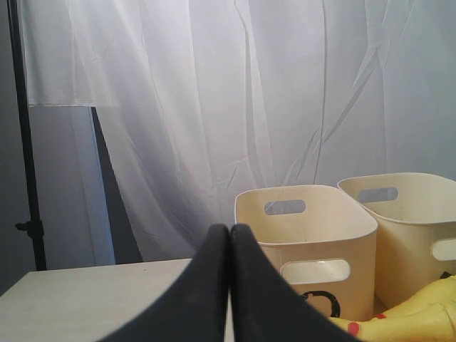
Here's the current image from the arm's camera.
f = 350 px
* **Up/down (gripper camera) from the gripper's centerline to the chicken at (420,313):** down
* **lateral correction for the chicken at (420,313):** right
